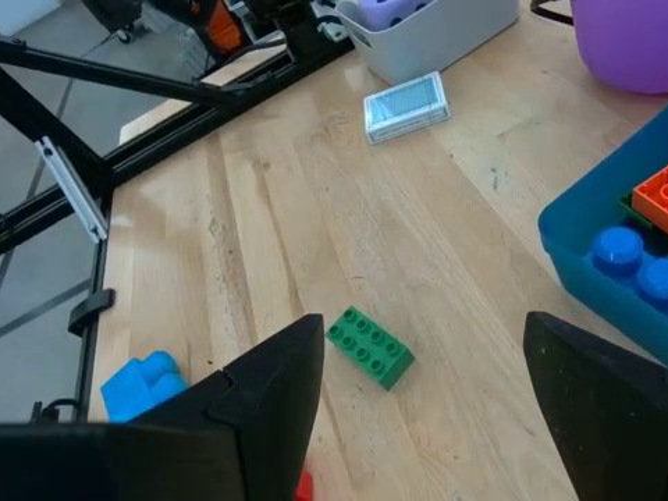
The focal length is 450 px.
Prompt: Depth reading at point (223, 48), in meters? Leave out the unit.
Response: 2.538

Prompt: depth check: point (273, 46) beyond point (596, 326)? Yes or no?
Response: Yes.

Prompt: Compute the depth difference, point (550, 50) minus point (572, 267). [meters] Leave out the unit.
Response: 0.196

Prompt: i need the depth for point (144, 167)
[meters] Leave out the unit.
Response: 0.689

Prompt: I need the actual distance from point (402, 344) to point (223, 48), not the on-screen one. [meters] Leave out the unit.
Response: 2.600

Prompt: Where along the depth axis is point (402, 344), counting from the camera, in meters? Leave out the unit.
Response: 0.314

